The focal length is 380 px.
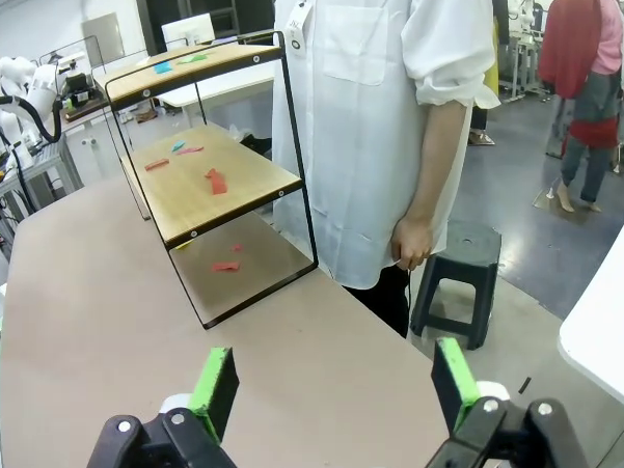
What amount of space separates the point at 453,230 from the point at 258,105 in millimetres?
2794

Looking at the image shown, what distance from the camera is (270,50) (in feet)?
1.411

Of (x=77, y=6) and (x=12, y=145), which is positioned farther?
(x=77, y=6)

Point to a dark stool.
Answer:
[460,282]

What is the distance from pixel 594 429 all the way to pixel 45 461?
1.557m

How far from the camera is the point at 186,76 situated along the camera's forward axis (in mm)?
369

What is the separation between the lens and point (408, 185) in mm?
686

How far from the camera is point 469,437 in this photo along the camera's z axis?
0.076 meters

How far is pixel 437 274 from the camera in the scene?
51.83 inches

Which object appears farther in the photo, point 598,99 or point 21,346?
point 598,99

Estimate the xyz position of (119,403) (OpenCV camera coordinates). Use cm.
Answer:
(-26.3, 22.8, 42.6)

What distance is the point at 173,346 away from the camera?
0.502 m

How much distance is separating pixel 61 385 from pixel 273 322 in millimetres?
353

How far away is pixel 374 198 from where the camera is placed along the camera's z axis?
69.8 centimetres

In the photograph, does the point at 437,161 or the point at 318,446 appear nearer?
the point at 318,446

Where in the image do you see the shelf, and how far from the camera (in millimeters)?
[194, 172], 580 millimeters

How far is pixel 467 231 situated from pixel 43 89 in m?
1.522

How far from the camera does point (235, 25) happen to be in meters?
6.860

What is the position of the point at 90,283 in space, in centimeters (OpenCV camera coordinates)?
(-43.3, 9.4, 64.0)
